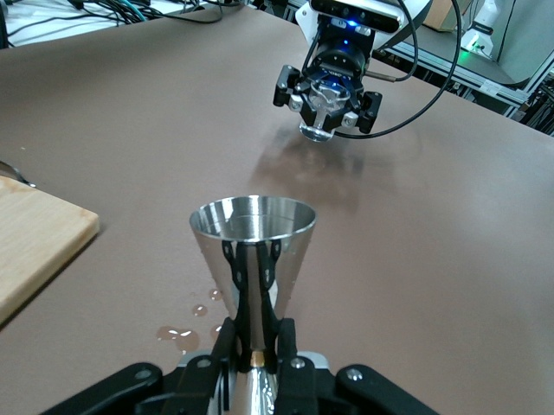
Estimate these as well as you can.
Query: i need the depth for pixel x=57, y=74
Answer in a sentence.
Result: In camera coordinates, pixel x=57, y=74 has a depth of 43.7 centimeters.
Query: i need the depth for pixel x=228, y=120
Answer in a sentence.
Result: In camera coordinates, pixel x=228, y=120 has a depth of 48.8 centimeters.
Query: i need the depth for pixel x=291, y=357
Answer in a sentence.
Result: In camera coordinates, pixel x=291, y=357 has a depth of 12.2 centimeters.
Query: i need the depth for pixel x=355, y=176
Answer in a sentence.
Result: In camera coordinates, pixel x=355, y=176 has a depth of 48.0 centimeters.
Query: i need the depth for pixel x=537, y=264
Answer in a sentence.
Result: In camera coordinates, pixel x=537, y=264 has a depth of 45.8 centimeters.
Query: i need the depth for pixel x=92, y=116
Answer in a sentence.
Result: In camera coordinates, pixel x=92, y=116 has a depth of 39.4 centimeters.
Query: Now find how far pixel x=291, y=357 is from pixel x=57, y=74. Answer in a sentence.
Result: Between pixel x=57, y=74 and pixel x=291, y=357, the distance is 49.2 centimeters.
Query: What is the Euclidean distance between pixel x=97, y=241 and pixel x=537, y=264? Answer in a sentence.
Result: In the real scene, pixel x=97, y=241 and pixel x=537, y=264 are separated by 54.0 centimeters, point to point.
